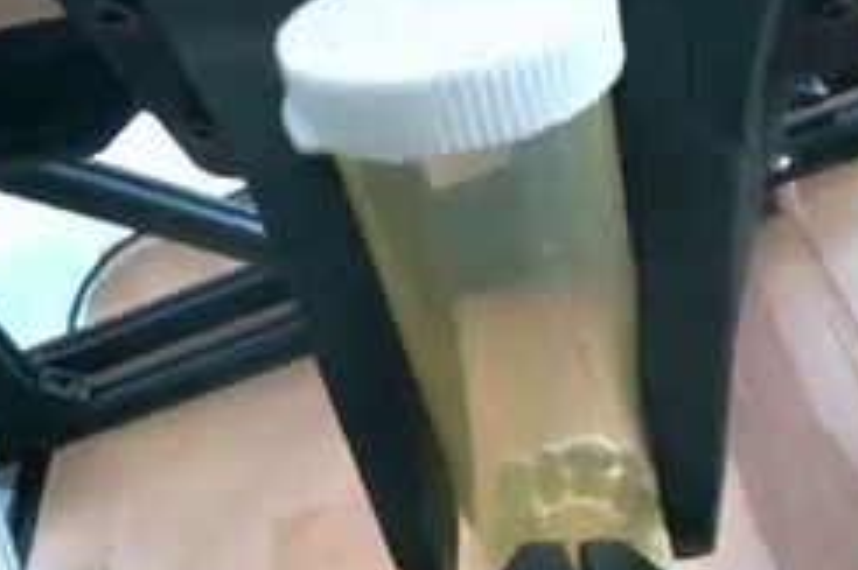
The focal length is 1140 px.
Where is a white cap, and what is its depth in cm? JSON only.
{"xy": [446, 54], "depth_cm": 9.5}
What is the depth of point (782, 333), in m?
0.486
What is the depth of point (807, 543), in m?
0.414
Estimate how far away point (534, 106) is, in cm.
9.4
